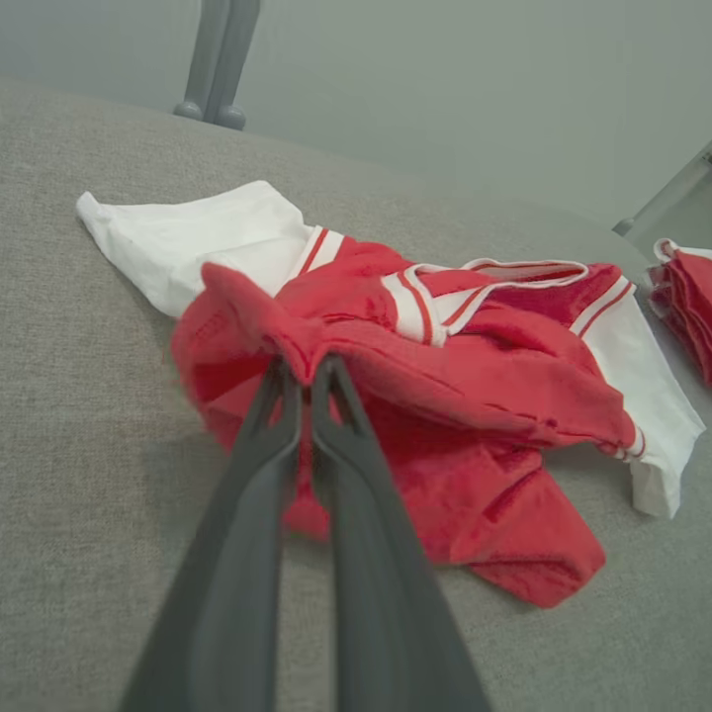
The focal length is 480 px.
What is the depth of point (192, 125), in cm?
38.5
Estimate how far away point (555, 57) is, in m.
0.738
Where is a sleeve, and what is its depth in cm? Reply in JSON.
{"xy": [618, 337], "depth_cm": 32.3}
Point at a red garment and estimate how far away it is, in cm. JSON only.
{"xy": [706, 305], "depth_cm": 39.8}
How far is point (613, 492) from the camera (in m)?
0.275
